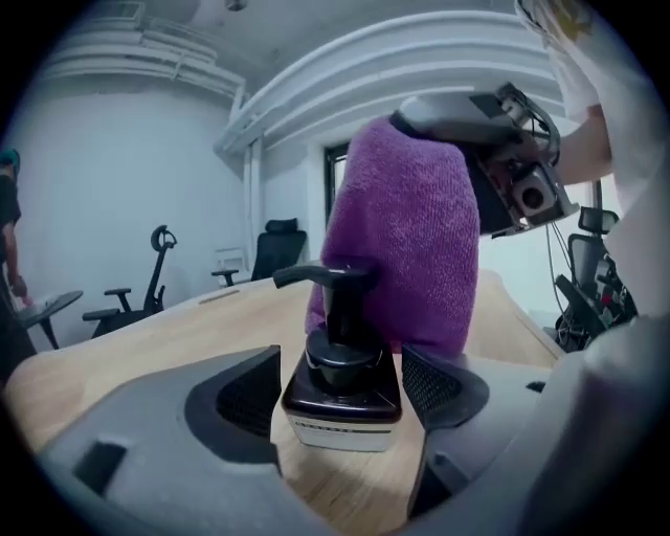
Not the pixel distance, the real one: how far is the spot at pixel (337,176) from the spot at pixel (287,192)? Roughly 1.8 feet in a straight line.
Please determine whether the spot at pixel (231,303) is closer to the camera than the spot at pixel (287,192). True or false? true
So how far is the spot at pixel (333,161) from the spot at pixel (231,303)? 5.3 feet or so.
